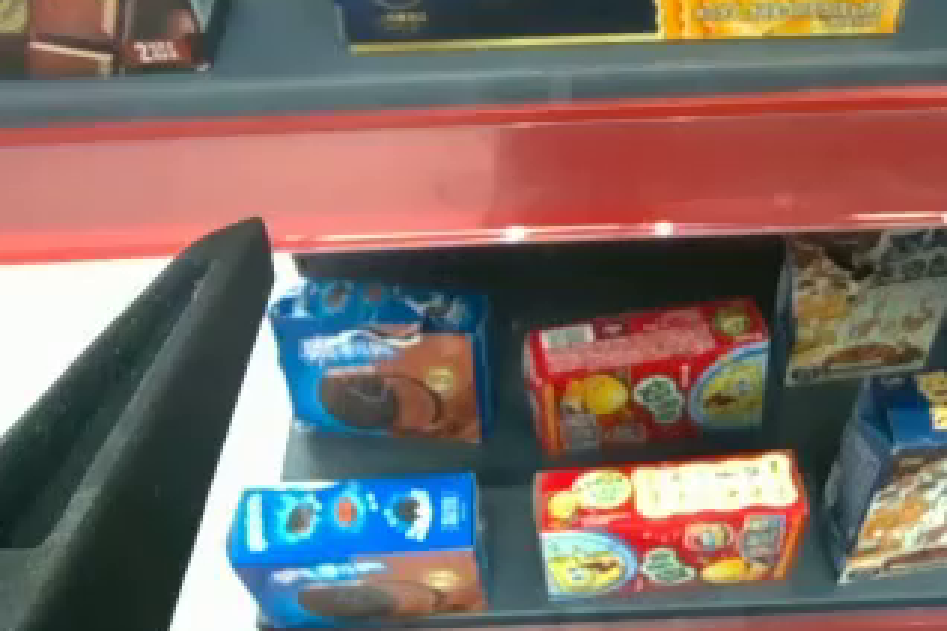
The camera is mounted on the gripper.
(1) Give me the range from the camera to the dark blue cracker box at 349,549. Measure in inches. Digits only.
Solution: 20.1
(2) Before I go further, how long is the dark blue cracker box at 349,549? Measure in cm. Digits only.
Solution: 13.0
